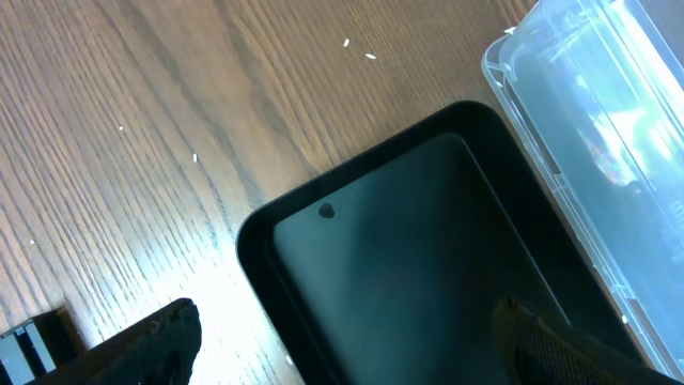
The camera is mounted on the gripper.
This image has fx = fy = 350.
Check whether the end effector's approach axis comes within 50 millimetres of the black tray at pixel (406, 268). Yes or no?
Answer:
No
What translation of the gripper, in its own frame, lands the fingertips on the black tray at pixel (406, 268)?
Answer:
Right by 46 millimetres, then down by 88 millimetres, then forward by 132 millimetres
